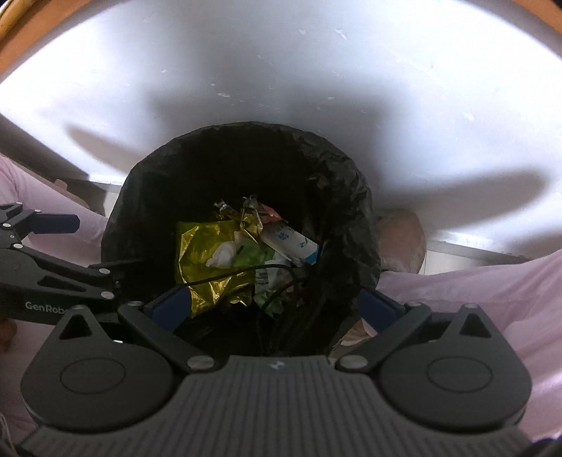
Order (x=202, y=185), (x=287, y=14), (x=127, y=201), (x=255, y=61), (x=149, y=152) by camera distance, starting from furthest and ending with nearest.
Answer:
1. (x=149, y=152)
2. (x=202, y=185)
3. (x=127, y=201)
4. (x=255, y=61)
5. (x=287, y=14)

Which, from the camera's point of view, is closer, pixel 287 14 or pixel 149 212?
pixel 287 14

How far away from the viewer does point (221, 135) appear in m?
0.266

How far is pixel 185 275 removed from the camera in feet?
1.045

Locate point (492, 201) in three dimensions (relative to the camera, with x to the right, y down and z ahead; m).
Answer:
(0.308, -0.031, 0.280)

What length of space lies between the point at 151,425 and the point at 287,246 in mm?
298

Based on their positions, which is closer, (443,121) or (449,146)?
(443,121)

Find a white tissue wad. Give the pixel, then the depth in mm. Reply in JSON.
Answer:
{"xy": [222, 254], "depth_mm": 340}

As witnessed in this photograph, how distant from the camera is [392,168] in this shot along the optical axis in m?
0.290

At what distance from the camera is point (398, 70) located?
15.6cm

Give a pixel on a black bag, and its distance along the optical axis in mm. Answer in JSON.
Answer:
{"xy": [337, 197], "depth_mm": 231}

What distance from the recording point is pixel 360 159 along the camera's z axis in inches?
11.33

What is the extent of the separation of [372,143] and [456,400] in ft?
0.848

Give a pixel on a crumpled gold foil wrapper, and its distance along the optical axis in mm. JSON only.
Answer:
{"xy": [203, 253], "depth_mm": 335}

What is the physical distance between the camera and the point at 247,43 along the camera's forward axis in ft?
0.533

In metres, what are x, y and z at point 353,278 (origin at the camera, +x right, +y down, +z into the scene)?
(0.062, 0.045, 0.207)

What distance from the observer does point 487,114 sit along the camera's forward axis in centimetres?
15.7

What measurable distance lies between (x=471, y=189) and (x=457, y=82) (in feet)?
0.612

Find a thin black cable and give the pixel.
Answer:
[238,272]

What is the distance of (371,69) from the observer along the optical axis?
0.538 ft

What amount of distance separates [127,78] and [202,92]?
3.48 inches

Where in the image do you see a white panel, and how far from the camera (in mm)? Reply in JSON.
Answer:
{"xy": [281, 70], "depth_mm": 187}
